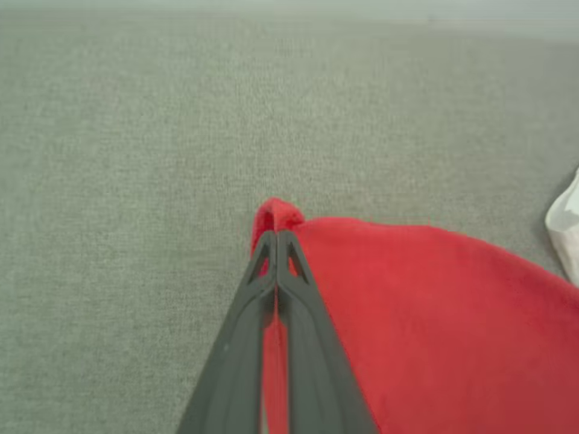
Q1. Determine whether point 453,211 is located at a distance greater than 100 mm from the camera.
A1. Yep.

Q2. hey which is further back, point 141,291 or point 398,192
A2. point 398,192

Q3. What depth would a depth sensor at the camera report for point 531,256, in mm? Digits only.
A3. 166

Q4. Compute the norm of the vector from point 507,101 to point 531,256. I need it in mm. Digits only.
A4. 115

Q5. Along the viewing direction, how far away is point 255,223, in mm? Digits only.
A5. 145

